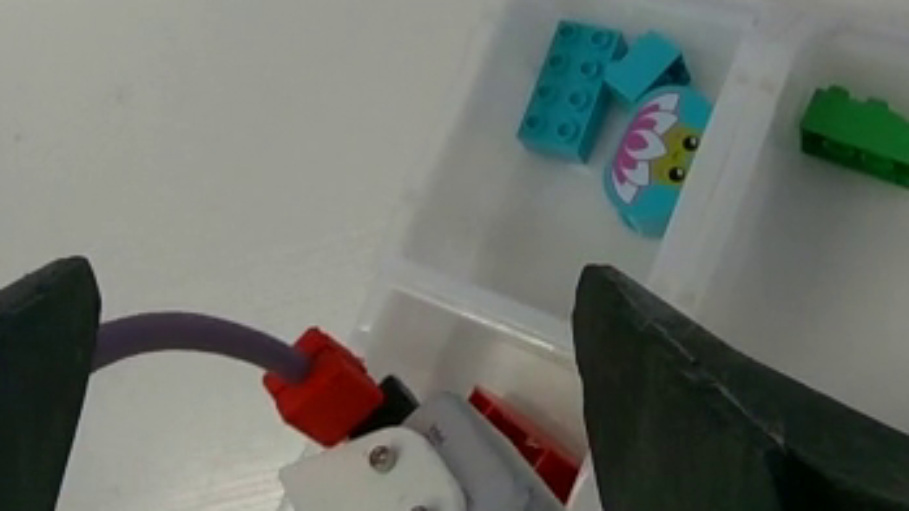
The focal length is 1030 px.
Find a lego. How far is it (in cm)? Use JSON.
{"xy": [847, 131], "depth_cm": 41.3}
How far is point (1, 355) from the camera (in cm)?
11.3
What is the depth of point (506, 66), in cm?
46.4
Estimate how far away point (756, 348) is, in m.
0.431
